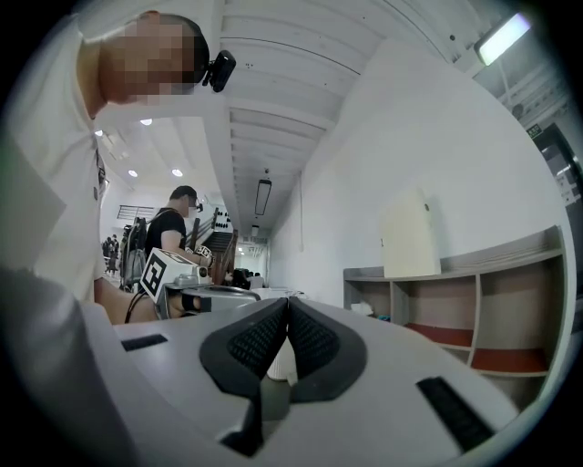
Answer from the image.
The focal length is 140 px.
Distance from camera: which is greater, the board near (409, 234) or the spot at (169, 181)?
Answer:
spot at (169, 181)
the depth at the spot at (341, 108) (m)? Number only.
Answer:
1.09
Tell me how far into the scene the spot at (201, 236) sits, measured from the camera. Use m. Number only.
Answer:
4.94
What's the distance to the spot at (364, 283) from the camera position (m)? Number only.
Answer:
0.73
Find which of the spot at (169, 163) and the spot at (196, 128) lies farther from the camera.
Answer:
spot at (169, 163)
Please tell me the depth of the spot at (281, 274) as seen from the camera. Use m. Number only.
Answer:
2.81
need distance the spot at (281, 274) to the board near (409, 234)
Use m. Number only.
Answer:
2.64
